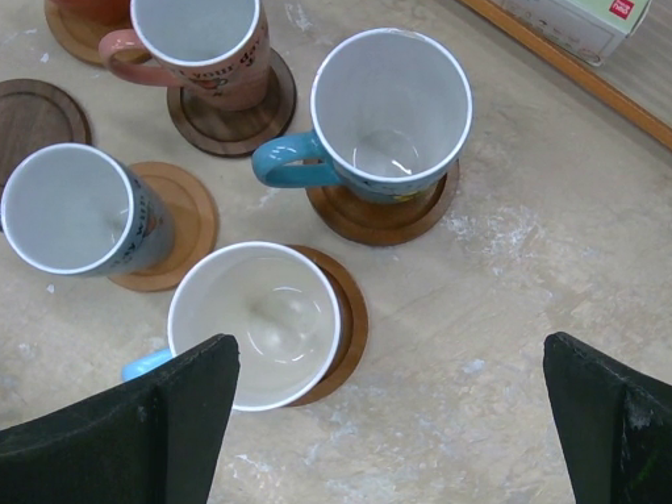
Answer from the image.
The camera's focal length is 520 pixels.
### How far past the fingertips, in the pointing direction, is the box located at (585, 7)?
~26.4 centimetres

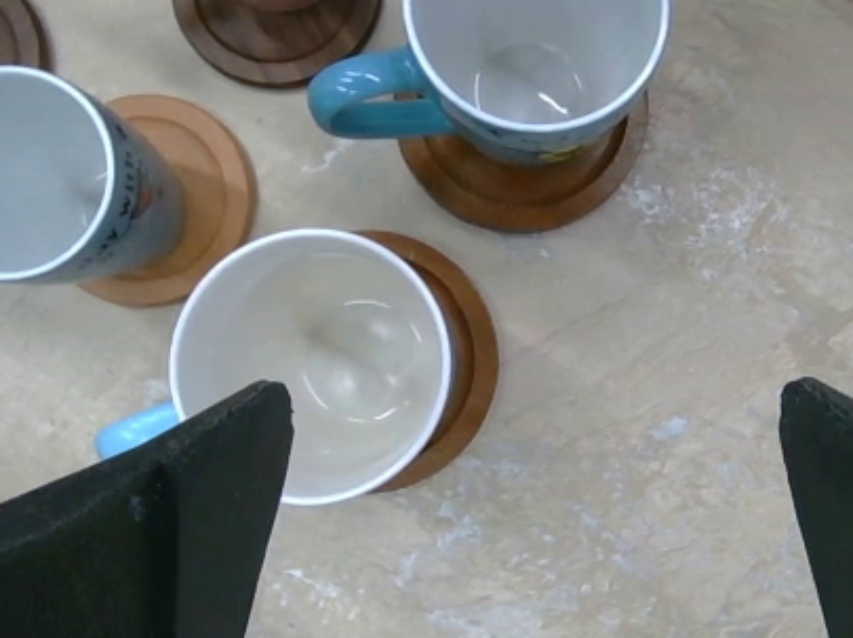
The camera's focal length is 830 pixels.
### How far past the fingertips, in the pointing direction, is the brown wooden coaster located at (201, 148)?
~19.1 centimetres

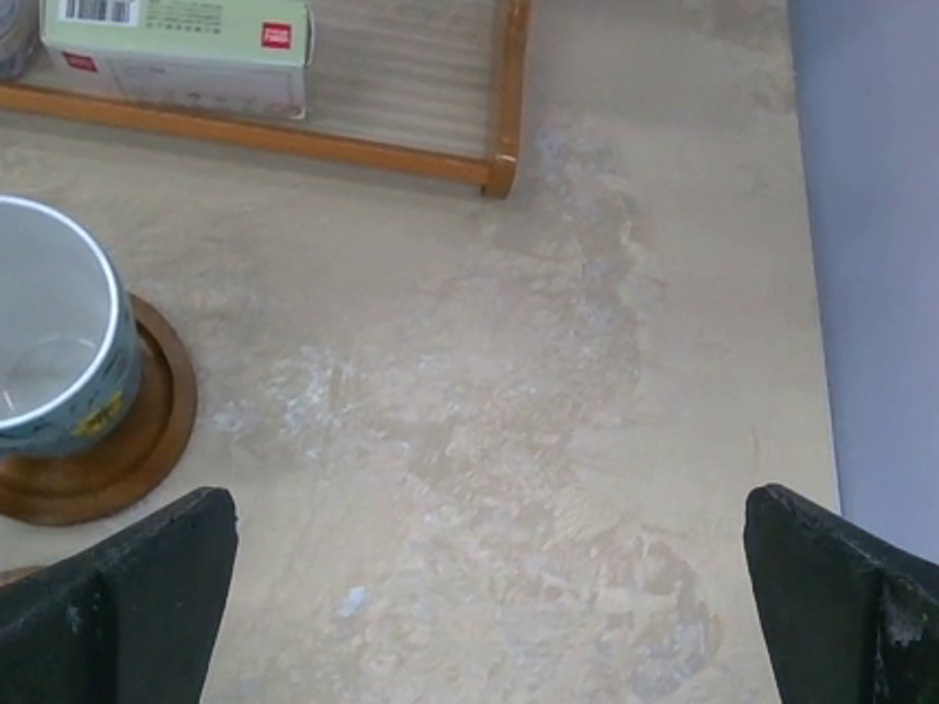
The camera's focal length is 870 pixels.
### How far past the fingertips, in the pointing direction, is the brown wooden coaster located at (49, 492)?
~12.0 centimetres

